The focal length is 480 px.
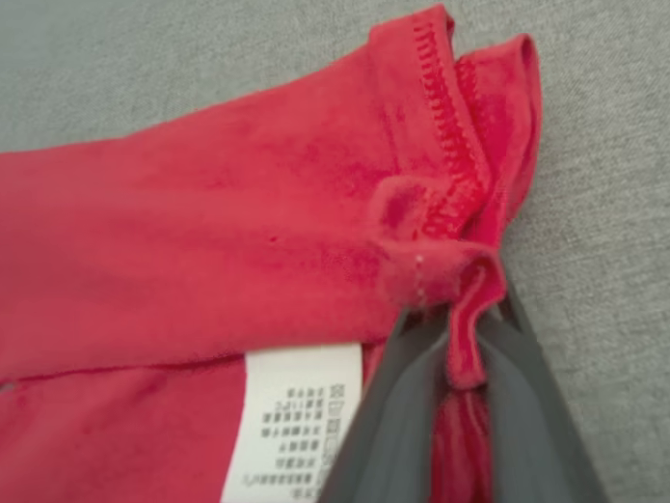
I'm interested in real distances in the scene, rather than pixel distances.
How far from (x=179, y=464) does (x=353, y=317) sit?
0.146 feet

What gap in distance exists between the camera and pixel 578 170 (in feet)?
0.32

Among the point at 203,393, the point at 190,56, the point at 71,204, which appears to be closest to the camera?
the point at 203,393

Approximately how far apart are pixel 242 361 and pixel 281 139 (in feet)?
0.18

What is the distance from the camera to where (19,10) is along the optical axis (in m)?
0.32

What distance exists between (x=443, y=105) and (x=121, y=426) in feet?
0.32

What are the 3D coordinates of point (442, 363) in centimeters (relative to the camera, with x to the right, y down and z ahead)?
(1.7, 1.8, 7.6)

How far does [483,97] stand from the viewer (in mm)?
98

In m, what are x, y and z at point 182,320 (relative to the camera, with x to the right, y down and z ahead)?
(-0.033, 0.015, 0.116)

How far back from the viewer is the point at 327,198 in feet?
0.38

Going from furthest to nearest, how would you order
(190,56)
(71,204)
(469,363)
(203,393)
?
(190,56) > (71,204) > (203,393) > (469,363)

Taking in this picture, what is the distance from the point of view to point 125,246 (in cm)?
13.1

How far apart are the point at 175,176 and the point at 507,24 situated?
102mm

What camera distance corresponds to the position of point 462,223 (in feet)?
0.29

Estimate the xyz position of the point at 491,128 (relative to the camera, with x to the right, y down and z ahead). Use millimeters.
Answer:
(33, -26, 97)

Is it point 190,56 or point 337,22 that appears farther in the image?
point 190,56

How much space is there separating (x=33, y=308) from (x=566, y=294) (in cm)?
13.1

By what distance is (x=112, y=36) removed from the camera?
22.8cm

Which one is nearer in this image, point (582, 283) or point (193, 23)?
point (582, 283)

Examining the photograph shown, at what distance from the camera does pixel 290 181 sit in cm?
12.3

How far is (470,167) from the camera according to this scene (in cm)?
9.4

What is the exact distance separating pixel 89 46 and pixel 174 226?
0.493ft
